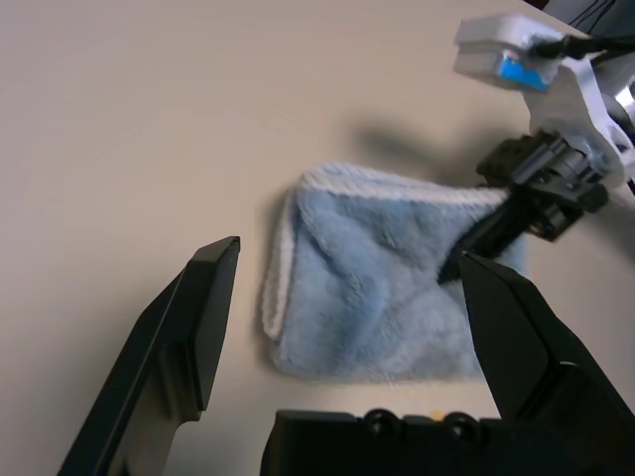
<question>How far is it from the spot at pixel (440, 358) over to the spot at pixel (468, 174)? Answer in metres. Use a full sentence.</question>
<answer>distance from the spot at pixel (440, 358) to the spot at pixel (468, 174) is roughly 0.156 metres</answer>
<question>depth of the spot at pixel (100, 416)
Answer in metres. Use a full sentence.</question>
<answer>The estimated depth of the spot at pixel (100, 416) from the camera is 0.062 metres.</answer>
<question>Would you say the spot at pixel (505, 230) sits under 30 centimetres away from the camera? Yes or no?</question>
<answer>Yes</answer>
